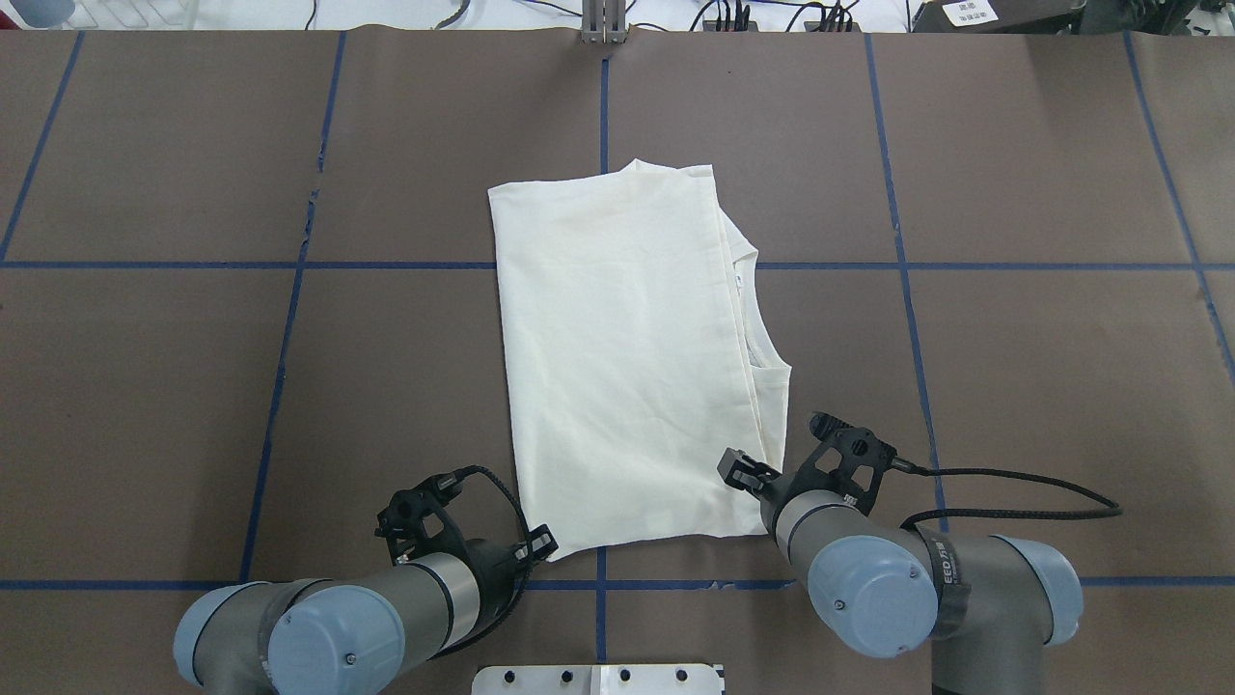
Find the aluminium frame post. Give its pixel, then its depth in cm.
(603, 21), 99.1 cm
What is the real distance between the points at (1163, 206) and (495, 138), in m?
0.943
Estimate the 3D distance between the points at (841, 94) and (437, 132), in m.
0.598
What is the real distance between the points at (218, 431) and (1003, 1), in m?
1.353
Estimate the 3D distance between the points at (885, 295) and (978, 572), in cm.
47.4
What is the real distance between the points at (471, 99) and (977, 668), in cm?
91.3
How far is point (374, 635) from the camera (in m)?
0.445
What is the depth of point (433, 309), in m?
0.874
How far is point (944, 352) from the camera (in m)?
0.861
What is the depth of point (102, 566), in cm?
75.8
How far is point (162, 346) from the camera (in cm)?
85.1
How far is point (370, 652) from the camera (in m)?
0.437
